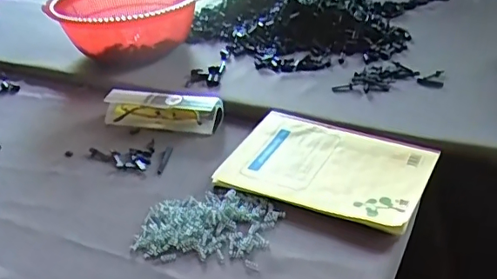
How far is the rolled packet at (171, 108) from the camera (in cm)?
67.2
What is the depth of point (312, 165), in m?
0.548
